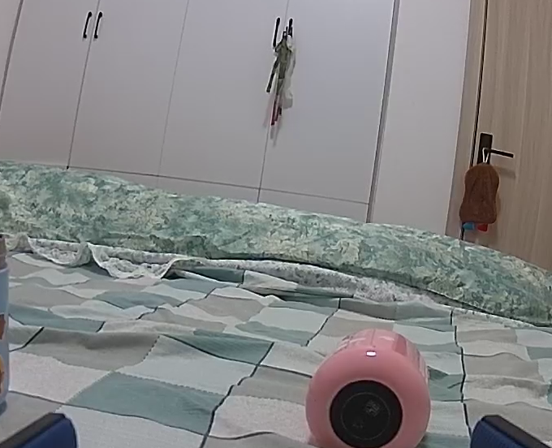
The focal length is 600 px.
the camera and point (388, 114) less than 1 meter apart? Reply YES or NO.
=> NO.
the camera and point (319, 316) less than 0.55 meters apart? Reply YES or NO.
=> NO.
the camera and point (449, 411) less than 0.29 meters apart? Reply YES or NO.
=> NO.
the camera and point (166, 49) less than 2 meters apart? Reply YES or NO.
=> NO.
the camera and point (528, 189) less than 5 meters apart? Reply YES or NO.
=> YES.
the camera and point (79, 13) less than 1.4 meters apart? Reply YES or NO.
=> NO.
